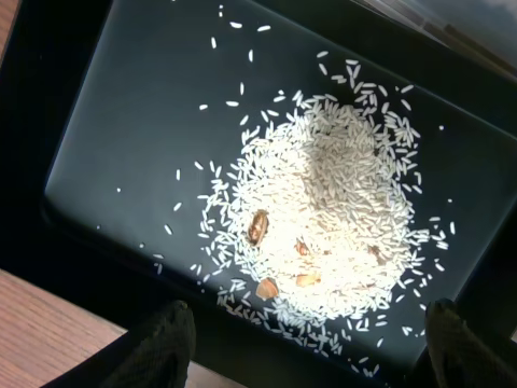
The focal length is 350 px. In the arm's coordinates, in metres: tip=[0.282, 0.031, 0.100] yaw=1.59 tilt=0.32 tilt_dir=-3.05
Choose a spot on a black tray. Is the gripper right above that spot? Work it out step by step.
Black tray: pixel (63, 252)
Going straight down, the gripper lands at: (308, 229)
Offset right in the image: about -0.142 m
Offset up in the image: about -0.016 m
Image right, in the arm's axes = (cos(yaw), sin(yaw)) = (cos(1.59), sin(1.59)) = (-0.019, 1.000)
Image up, in the arm's axes = (-sin(yaw), cos(yaw)) = (-1.000, -0.019)
Move = offset right * image right + offset up * image up = -0.142 * (-0.019, 1.000) + (-0.016) * (-1.000, -0.019) = (0.019, -0.142) m
New position = tip + move = (0.282, 0.031) + (0.019, -0.142) = (0.301, -0.111) m
Distance to move = sqrt(0.019^2 + (-0.142)^2) = 0.143 m
Lined up (within 0.02 m)? 0.143 >= 0.02, so no
